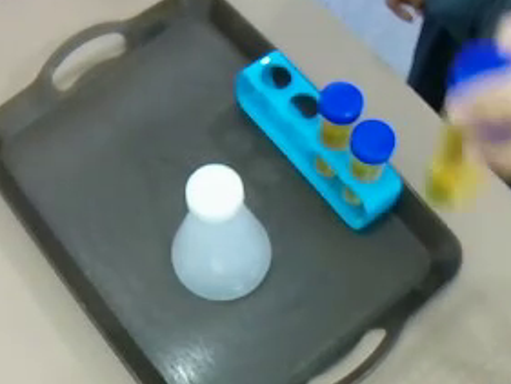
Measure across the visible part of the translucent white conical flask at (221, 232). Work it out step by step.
True span ≈ 7.1 cm
Edge pixels: (177, 232), (266, 232)
Apparent span = 266 - 177 = 89 px
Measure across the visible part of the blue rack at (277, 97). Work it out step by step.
True span ≈ 17.6 cm
Edge pixels: (247, 68), (385, 212)
Apparent span = √((385 - 247)² + (212 - 68)²) = 199 px
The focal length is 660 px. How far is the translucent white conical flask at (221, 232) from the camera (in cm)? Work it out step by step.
Depth = focal length · true span / apparent span = 660 · 7.1 / 89 = 52.7 cm
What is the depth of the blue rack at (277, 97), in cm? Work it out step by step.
Depth = focal length · true span / apparent span = 660 · 17.6 / 199 = 58.4 cm
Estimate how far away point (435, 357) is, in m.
0.552
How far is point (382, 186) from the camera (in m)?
0.531
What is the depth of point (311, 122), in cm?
54.5
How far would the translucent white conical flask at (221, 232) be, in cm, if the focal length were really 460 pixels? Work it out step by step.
Depth = focal length · true span / apparent span = 460 · 7.1 / 89 = 36.7 cm
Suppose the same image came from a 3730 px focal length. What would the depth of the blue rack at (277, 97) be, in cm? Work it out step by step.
Depth = focal length · true span / apparent span = 3730 · 17.6 / 199 = 329.9 cm
